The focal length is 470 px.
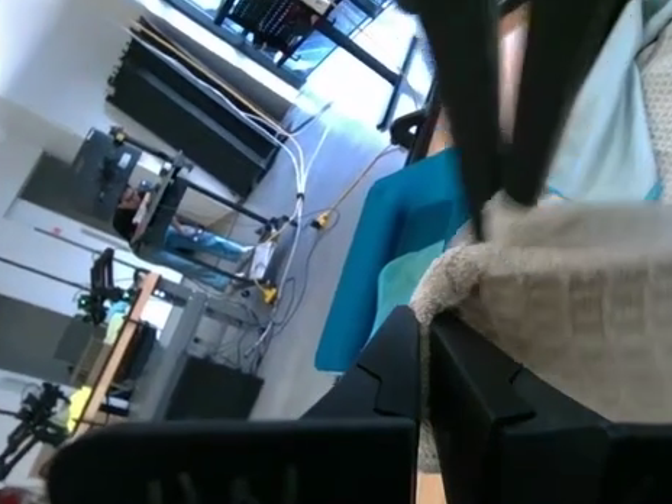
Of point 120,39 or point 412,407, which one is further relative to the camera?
point 120,39

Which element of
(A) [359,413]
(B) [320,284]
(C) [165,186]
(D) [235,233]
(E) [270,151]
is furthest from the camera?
(E) [270,151]

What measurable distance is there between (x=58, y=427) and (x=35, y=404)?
11.68 inches

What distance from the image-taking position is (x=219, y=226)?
13.608ft

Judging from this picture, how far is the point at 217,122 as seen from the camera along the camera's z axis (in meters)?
4.799

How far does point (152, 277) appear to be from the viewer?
3153mm

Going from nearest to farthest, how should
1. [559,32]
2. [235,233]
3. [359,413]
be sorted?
[359,413] → [559,32] → [235,233]

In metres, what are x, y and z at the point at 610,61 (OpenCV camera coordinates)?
(0.248, -0.172, 0.401)

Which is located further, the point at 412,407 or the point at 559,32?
the point at 559,32

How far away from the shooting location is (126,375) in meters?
3.100

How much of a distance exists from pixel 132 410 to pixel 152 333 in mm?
489

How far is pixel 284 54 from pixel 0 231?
2601 mm

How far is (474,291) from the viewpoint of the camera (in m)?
0.102

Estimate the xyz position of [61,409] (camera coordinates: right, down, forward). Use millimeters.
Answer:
(-1711, 987, 3073)

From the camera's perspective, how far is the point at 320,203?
340.7 cm

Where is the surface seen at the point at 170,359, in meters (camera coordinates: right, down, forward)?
(-1.016, 0.668, 2.985)

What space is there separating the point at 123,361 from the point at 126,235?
895 millimetres

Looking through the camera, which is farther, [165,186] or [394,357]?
[165,186]

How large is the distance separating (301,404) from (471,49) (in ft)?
8.324

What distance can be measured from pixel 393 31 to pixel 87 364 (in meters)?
3.096

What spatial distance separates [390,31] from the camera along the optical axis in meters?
3.482

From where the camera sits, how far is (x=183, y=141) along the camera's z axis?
4.779 metres

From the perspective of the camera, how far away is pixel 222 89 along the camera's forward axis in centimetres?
474.0
